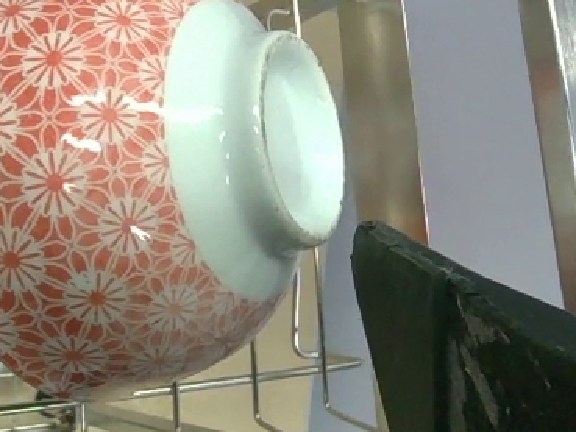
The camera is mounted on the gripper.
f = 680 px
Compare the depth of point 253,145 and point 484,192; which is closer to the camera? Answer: point 253,145
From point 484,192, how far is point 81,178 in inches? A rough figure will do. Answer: approximately 21 inches
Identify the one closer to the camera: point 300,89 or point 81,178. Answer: point 81,178
